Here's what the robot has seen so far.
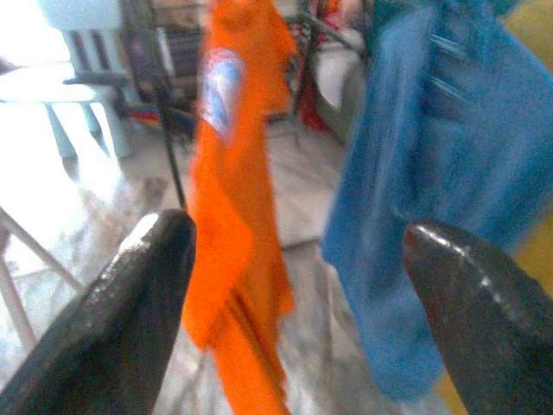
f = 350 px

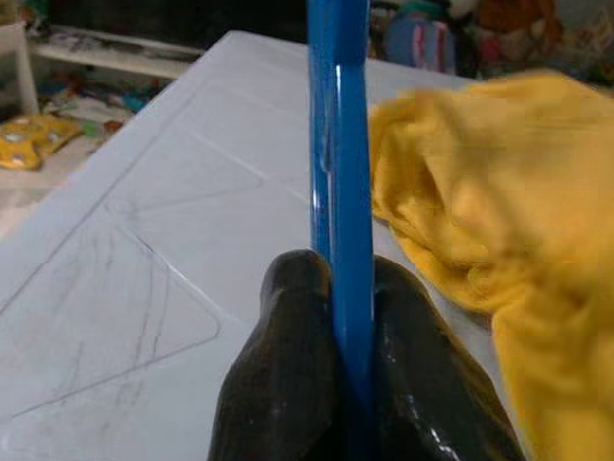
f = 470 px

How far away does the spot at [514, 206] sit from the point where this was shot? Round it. about 9 inches
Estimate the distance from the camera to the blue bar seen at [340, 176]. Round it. about 3 inches
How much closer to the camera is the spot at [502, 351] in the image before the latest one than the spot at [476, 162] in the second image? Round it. 7 inches
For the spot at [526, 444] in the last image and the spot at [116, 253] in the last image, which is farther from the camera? the spot at [116, 253] in the last image
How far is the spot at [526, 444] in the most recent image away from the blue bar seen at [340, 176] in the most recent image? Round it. about 6 inches
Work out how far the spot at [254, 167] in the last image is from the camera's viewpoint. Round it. about 14 inches
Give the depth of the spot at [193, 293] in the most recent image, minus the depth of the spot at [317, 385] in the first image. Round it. -24 inches
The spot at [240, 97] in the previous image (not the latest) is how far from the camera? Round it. about 14 inches
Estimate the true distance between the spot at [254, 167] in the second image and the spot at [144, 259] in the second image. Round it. about 5 inches
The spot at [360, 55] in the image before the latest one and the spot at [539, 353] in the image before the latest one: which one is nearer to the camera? the spot at [539, 353] in the image before the latest one
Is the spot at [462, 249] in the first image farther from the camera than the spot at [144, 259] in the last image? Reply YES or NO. NO
